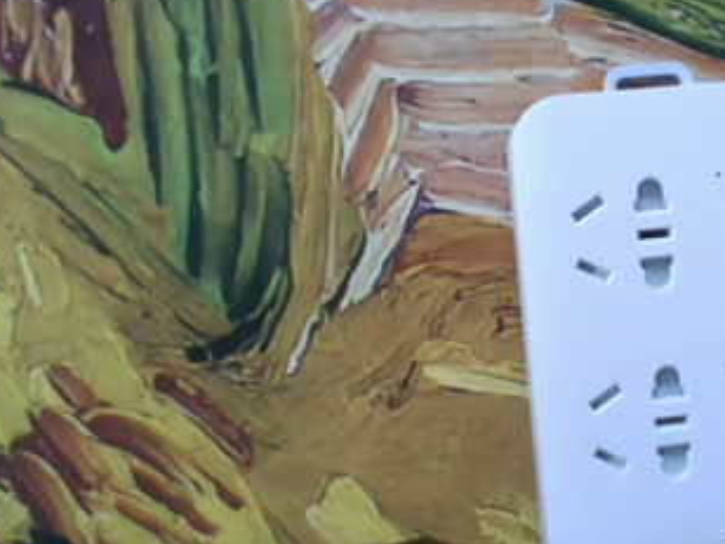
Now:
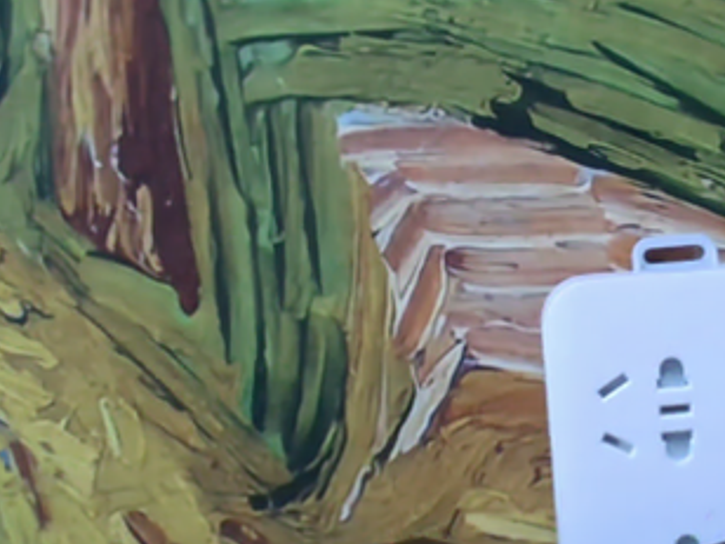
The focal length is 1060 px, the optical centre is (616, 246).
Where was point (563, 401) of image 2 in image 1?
[534, 231]
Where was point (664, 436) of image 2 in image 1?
[643, 263]
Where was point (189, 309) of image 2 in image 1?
[115, 145]
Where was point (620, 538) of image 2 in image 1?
[596, 374]
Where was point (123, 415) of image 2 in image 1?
[43, 261]
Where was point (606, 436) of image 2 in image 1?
[580, 263]
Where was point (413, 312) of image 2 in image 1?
[362, 150]
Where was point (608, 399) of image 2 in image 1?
[582, 222]
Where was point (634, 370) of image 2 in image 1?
[610, 192]
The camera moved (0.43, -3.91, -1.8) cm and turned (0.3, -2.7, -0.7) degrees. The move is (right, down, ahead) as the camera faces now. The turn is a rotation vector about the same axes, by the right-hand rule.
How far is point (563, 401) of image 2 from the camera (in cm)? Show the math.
Match in image 1: (534, 231)
Lens distortion: small
Corrected for the turn = (534, 231) rotated by (-0.3, 2.7, 0.7) degrees = (584, 236)
Disparity in y = 236 - 401 = -165 px
Pixels from centre = 236 - 246 = -10 px
Depth = (focal length * move down - pixels from centre * move ahead) / disparity = (1060 * (-3.91) - (-10) * (-1.8)) / (-165) = (-4144.6 - 18) / (-165) = -4162.6 / (-165) = 25.2 cm
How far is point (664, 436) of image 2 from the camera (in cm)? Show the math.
Match in image 1: (643, 263)
Lens distortion: small
Corrected for the turn = (643, 263) rotated by (-0.3, 2.7, 0.7) degrees = (693, 269)
Disparity in y = 269 - 436 = -167 px
Pixels from centre = 269 - 246 = 23 px
Depth = (focal length * move down - pixels from centre * move ahead) / disparity = (1060 * (-3.91) - 23 * (-1.8)) / (-167) = (-4144.6 - (-41.4)) / (-167) = -4103.2 / (-167) = 24.6 cm
